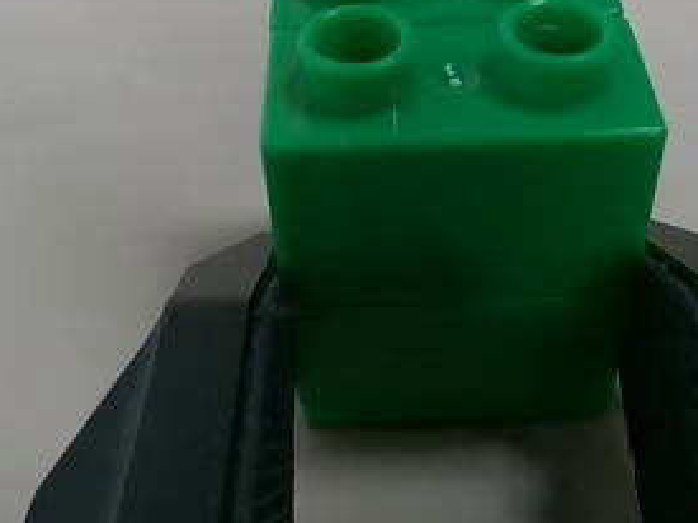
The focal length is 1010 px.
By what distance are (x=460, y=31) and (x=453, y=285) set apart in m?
0.023

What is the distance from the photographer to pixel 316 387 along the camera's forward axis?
0.337 ft

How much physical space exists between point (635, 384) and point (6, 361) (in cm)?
6.6

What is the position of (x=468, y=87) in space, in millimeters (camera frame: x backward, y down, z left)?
(-83, -15, -10)

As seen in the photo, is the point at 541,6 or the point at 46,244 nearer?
the point at 541,6

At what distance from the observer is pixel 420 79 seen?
8.5 cm

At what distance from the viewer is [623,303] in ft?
0.306

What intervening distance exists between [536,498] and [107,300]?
0.052 metres

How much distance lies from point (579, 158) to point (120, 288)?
0.190 feet

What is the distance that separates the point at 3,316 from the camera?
0.376ft

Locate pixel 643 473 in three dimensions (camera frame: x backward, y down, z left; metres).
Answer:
(-0.096, 0.020, -0.028)

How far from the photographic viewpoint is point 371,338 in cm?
9.8

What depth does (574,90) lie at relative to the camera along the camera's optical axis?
0.262 ft

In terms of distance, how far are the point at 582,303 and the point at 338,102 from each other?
30mm

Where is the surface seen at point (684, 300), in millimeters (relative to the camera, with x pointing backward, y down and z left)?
(-83, 3, -28)

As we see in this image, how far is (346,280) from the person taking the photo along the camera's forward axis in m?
0.091

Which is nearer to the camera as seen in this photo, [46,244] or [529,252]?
[529,252]

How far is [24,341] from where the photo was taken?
111mm

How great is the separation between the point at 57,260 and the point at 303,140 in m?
0.051

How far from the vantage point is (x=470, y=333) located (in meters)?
0.097
